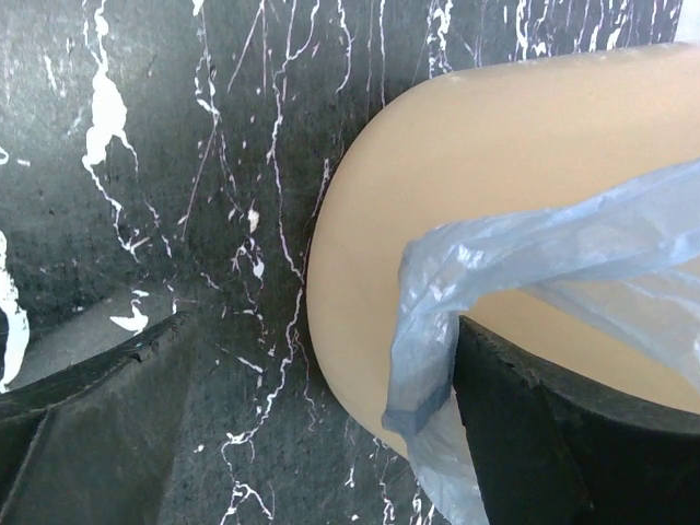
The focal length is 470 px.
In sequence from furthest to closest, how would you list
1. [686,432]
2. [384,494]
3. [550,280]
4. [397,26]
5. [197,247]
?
[384,494] > [397,26] > [197,247] > [550,280] > [686,432]

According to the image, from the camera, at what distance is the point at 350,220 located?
19.7 centimetres

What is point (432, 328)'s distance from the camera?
0.137m

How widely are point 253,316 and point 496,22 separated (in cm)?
24.1

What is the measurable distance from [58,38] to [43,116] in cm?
2.3

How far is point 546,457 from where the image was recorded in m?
0.085

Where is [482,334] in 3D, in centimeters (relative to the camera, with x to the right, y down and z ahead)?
(3.4, 1.9, 12.4)

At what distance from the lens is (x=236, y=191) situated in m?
0.187

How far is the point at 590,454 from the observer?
0.233 ft

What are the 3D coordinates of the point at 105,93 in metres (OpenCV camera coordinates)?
(-0.077, -0.053, 0.144)

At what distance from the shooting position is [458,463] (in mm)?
151

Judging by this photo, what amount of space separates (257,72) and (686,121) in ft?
0.464

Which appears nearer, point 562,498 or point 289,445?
point 562,498

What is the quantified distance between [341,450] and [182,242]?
16.8 cm

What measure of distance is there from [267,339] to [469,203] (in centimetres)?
11.0

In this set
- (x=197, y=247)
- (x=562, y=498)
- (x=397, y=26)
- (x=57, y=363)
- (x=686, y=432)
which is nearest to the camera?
(x=686, y=432)

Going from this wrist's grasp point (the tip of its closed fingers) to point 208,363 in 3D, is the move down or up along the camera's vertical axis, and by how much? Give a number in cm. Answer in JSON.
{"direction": "down", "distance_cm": 2.3}

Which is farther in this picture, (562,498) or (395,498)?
(395,498)

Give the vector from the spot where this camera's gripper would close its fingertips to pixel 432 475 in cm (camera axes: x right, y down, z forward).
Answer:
(3.6, 5.1, 0.6)

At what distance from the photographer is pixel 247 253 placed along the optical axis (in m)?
0.198

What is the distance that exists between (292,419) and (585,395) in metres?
0.181

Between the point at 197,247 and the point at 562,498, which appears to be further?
the point at 197,247

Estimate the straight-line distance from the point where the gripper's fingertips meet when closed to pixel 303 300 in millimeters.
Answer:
80

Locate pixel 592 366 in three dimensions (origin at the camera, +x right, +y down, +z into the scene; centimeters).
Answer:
(6.4, 2.8, 12.8)

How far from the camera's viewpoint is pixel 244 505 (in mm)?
228

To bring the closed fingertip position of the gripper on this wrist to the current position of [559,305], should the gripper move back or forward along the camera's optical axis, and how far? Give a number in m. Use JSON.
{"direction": "back", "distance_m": 0.019}

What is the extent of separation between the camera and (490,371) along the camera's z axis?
114 millimetres
